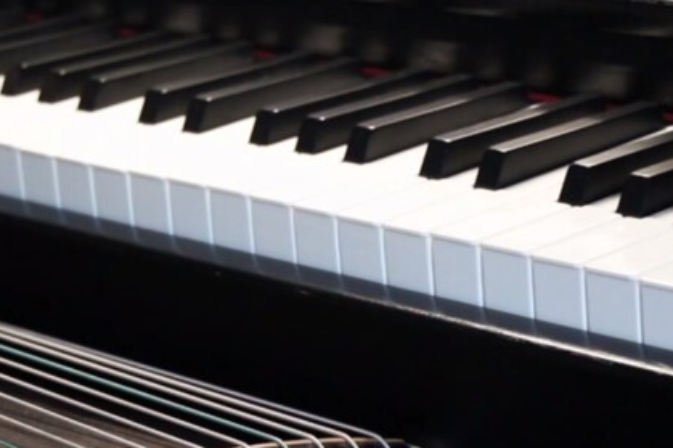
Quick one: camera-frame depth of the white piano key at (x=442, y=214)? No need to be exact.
1074 millimetres
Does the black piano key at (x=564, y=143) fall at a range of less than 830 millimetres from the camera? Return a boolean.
False
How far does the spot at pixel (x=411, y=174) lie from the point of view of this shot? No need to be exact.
1140 millimetres
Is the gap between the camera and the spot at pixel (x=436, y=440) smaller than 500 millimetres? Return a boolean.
False
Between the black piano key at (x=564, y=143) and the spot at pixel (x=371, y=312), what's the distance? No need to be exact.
130 millimetres
